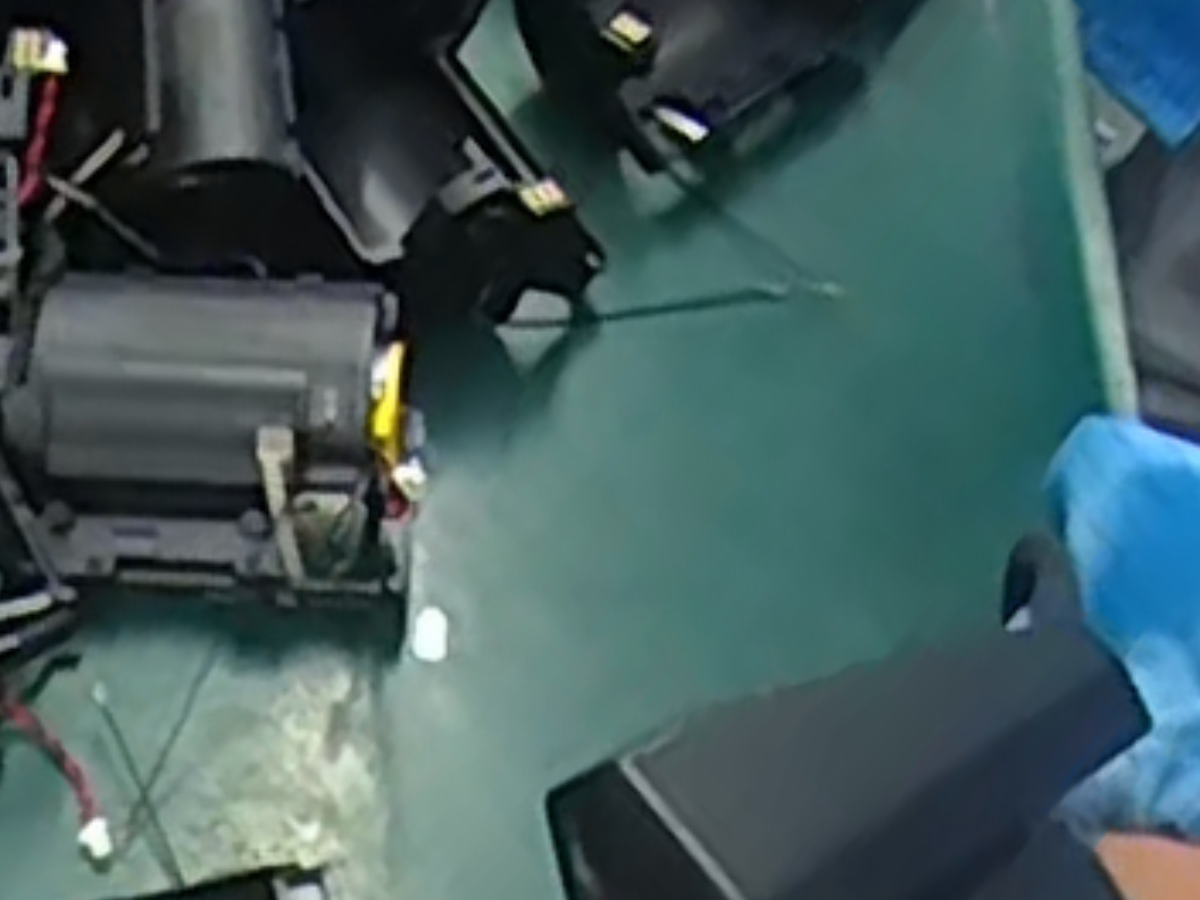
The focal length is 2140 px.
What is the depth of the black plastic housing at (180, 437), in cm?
37.6
